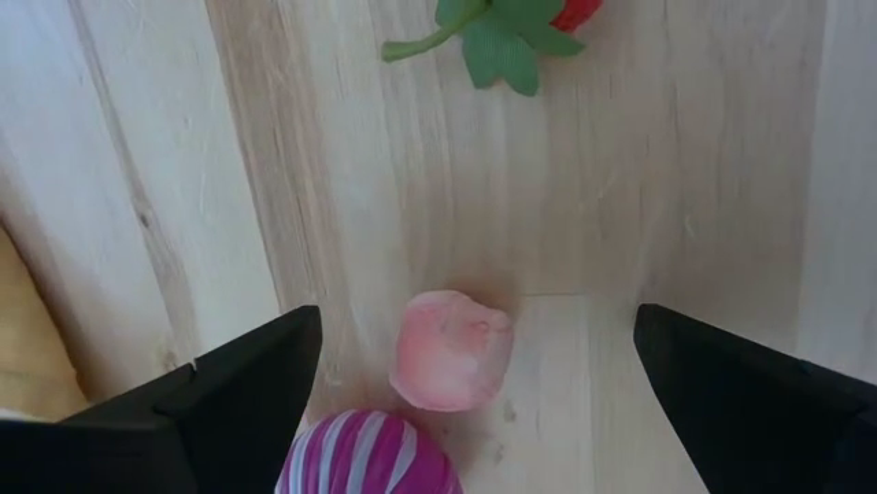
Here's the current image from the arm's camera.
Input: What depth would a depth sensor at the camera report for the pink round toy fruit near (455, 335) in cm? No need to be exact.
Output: 11 centimeters
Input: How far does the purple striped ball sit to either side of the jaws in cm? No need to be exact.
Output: 3 centimeters left
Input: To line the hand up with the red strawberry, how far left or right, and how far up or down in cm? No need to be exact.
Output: 2 centimeters right and 7 centimeters up
